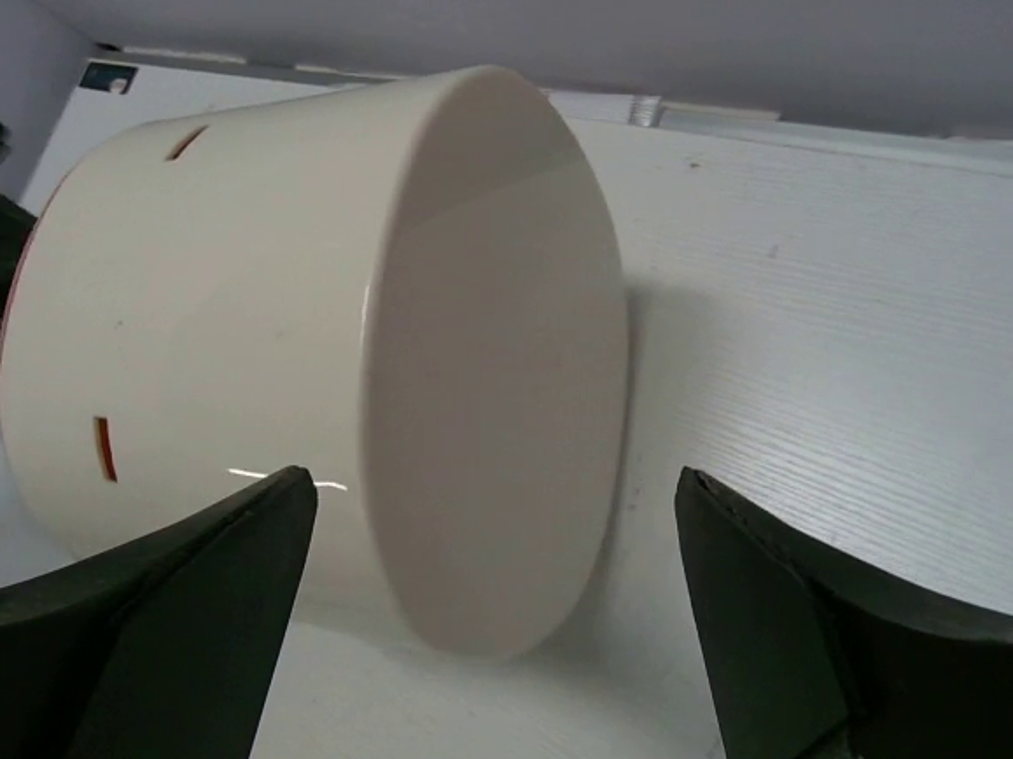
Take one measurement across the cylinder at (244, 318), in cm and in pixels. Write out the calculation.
Physical size ≈ 27.8 cm
Edges: (18, 277), (625, 388)
Size in the image = √((625 - 18)² + (388 - 277)²) = 617 px
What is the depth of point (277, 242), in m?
0.203
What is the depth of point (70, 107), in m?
0.789
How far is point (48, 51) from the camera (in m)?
0.802
